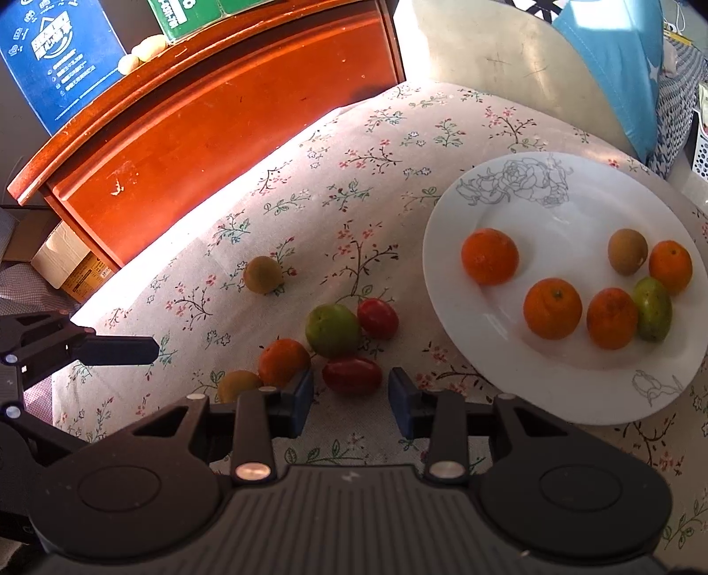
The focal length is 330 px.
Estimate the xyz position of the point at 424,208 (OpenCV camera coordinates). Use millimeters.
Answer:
(54, -64, 229)

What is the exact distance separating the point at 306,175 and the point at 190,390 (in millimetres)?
216

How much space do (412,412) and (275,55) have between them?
35.4cm

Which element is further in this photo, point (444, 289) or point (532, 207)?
point (532, 207)

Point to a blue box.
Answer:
[58,58]

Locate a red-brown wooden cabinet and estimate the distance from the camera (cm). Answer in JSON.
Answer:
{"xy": [230, 146], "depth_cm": 31.7}

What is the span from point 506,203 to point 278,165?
22.8 centimetres

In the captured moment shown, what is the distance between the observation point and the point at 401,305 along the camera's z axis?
0.193 m

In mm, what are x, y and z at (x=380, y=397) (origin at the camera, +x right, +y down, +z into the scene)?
(16, 52, 164)

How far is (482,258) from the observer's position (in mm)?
164

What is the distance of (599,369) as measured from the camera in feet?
0.419

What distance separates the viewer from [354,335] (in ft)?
0.560

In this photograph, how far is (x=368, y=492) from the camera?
51 mm

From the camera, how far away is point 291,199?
0.284 m

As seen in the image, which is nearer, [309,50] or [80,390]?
[80,390]

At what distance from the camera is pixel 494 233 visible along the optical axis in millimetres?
164

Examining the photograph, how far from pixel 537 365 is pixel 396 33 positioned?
42.8 centimetres

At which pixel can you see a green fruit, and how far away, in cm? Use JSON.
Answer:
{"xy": [332, 330], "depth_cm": 16.8}

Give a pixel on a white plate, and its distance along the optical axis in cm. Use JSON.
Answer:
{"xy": [571, 194], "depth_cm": 19.2}

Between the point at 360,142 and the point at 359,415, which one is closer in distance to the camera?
the point at 359,415

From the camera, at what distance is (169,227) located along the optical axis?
1.081ft
